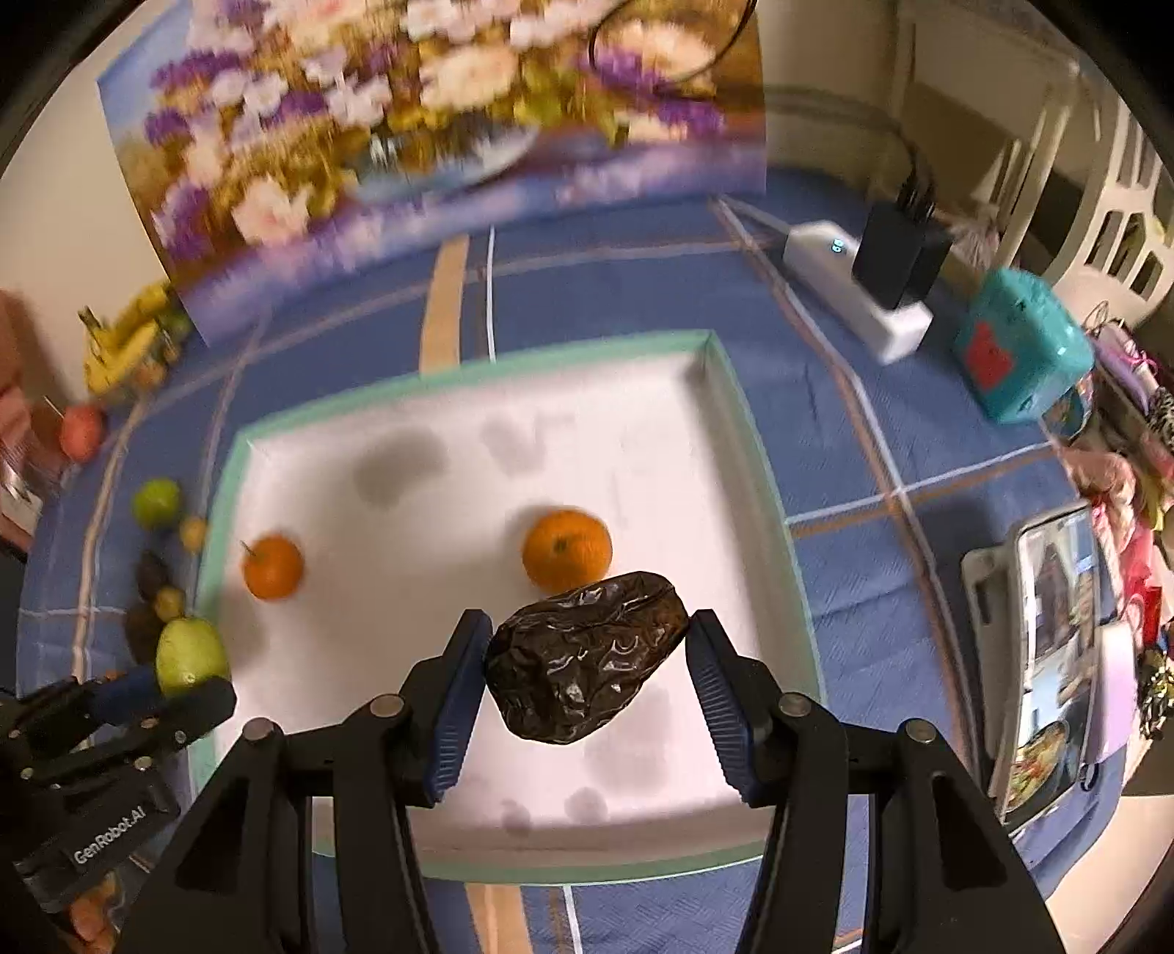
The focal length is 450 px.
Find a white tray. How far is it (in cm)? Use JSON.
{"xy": [409, 488], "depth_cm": 22.3}
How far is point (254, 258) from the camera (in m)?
0.288
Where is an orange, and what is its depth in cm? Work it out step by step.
Pixel: (569, 544)
Edge pixels: (523, 562), (609, 535)
Size in the image = √((609 − 523)² + (562 − 535)²) = 90 px
True size ≈ 3.5 cm
Distance from the camera = focal length × true size / size in the image = 450 × 3.5 / 90 = 17.5 cm
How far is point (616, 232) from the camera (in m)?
0.304
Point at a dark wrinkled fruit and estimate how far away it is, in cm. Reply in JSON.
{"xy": [572, 657], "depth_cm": 9.7}
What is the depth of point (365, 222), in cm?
29.7
